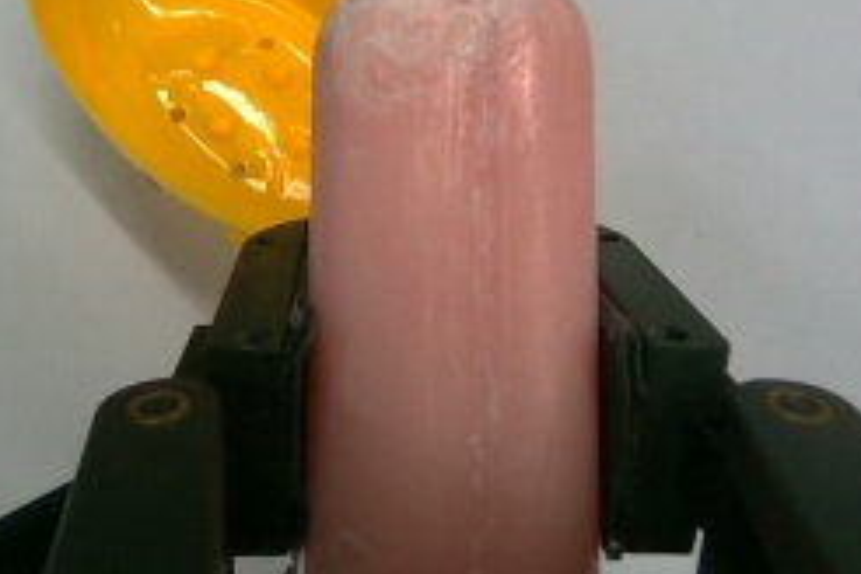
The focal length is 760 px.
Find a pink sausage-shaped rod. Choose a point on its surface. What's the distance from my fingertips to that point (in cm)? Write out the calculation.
Where the fingertips would meet: pixel (426, 281), depth ~ 11.2 cm
Pink sausage-shaped rod: pixel (453, 421), depth ~ 7.5 cm
Ahead = object depth - fingertip depth = 7.5 - 11.2 = -3.7 cm
Right of the fingertips ~ 0.0 cm
Down from the fingertips ~ 1.2 cm
Straight-line distance = sqrt(ahead**2 + right**2 + down**2) = sqrt((-3.7)**2 + 0.0**2 + 1.2**2) = 3.9 cm
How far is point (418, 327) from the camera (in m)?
0.076
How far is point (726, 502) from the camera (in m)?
0.069
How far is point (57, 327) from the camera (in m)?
0.211
